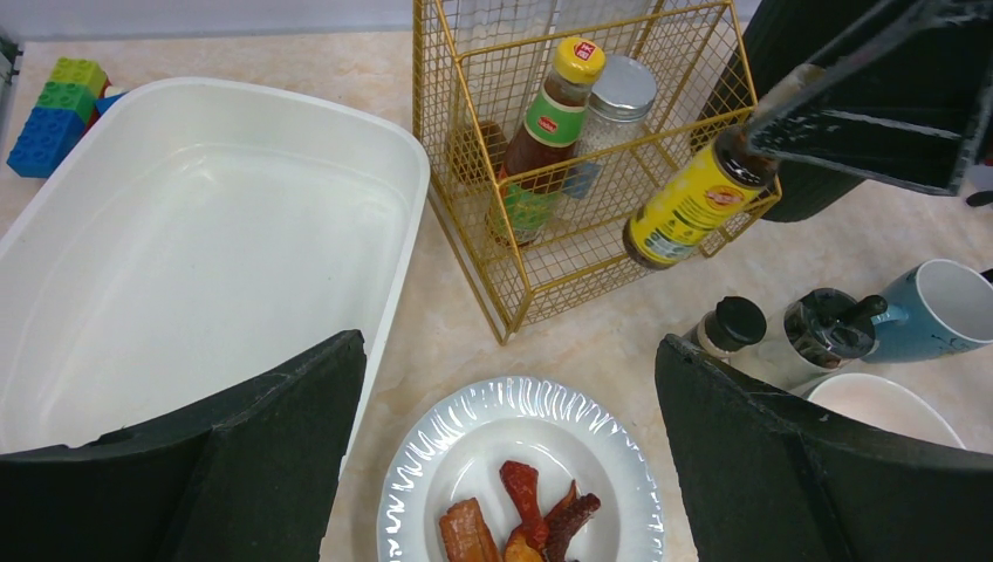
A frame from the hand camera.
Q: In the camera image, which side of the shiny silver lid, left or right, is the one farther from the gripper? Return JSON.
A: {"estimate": "right"}
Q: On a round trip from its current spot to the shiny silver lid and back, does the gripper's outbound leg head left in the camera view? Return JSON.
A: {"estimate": "no"}
